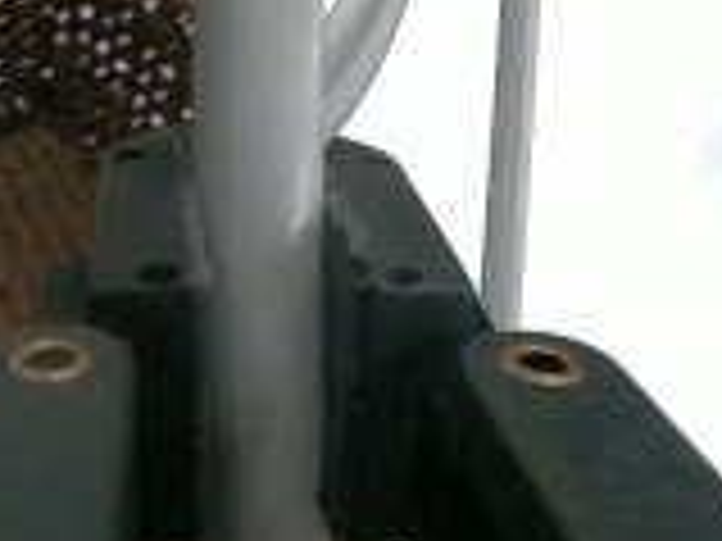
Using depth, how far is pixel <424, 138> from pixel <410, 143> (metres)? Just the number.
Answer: 0.008
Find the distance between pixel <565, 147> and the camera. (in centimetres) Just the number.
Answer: 51.7
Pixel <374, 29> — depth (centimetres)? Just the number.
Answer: 13.4
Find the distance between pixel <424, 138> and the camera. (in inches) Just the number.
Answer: 19.2
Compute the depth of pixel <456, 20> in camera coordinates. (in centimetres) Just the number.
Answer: 55.7
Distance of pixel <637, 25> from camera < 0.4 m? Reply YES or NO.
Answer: NO
